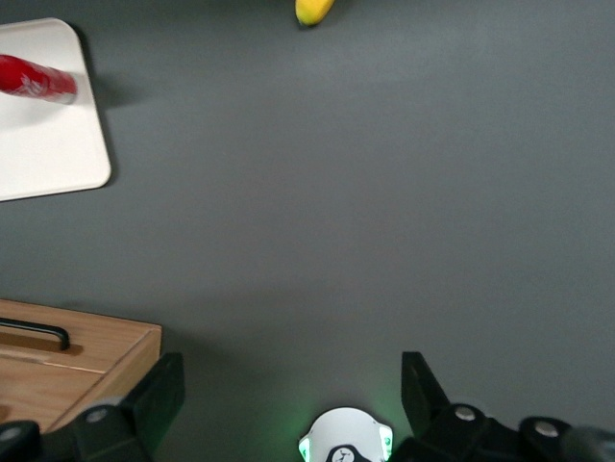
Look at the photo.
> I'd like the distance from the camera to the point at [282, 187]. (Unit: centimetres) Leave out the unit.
63.9
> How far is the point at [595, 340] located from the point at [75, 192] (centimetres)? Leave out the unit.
99.9
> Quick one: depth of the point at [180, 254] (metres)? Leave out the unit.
0.663
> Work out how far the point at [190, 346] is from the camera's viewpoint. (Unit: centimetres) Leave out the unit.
70.2
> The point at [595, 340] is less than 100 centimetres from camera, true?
Yes.
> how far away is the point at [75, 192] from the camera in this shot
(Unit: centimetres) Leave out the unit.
63.8
